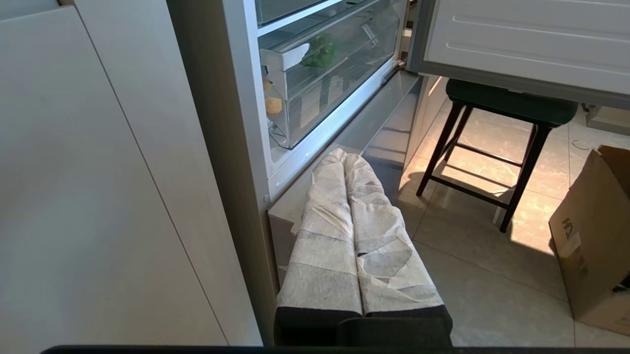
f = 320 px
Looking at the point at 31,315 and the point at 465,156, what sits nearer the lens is the point at 31,315.
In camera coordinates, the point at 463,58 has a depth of 684 mm.
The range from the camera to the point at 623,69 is 575 mm.
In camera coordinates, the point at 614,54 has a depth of 569 mm.
